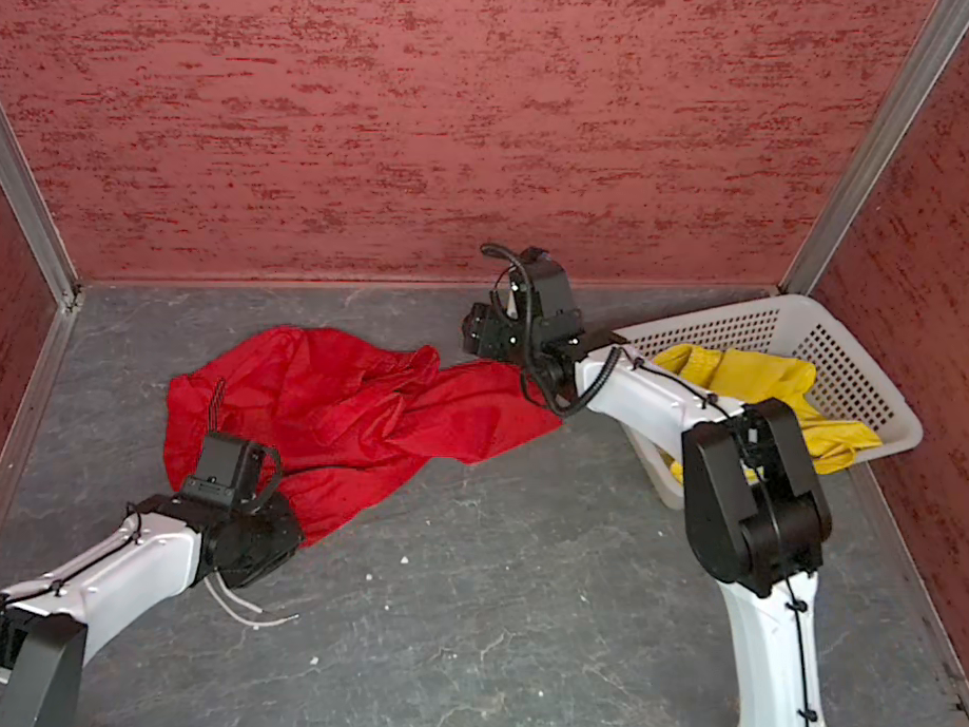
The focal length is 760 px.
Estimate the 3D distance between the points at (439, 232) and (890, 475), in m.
0.72
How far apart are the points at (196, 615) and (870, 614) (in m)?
0.80
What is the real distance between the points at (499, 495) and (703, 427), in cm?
42.7
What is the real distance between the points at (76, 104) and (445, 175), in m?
0.51
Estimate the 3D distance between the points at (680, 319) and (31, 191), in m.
0.95
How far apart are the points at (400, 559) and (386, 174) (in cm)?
54.1
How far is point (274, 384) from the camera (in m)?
1.07
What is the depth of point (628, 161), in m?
1.08
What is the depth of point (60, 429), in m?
1.06
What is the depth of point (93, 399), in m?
1.09
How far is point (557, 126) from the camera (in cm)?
103.9
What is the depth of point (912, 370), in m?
1.01
